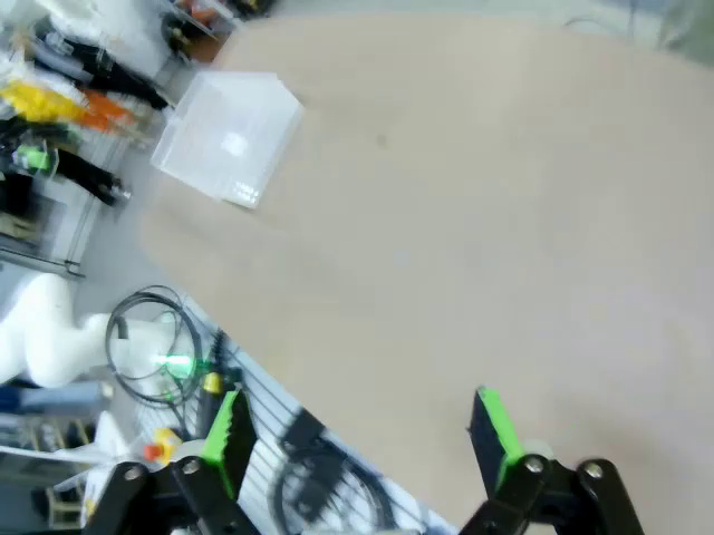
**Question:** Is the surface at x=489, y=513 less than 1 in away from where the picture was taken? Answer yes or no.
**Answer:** No.

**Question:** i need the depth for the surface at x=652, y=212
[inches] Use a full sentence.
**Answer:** Along the camera's viewing axis, the surface at x=652, y=212 is 12.6 in out.

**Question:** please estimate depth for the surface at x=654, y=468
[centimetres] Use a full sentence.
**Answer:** Relative to the camera, the surface at x=654, y=468 sits at a depth of 26.8 cm.

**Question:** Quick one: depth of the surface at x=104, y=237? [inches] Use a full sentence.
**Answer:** The surface at x=104, y=237 sits 122.7 in from the camera.

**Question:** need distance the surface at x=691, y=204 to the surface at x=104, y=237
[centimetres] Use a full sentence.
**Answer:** The surface at x=104, y=237 lies at a distance from the surface at x=691, y=204 of about 385.0 cm.

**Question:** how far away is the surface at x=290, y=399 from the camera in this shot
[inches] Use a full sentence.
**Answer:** Seen from the camera, the surface at x=290, y=399 lies at a depth of 27.5 in.

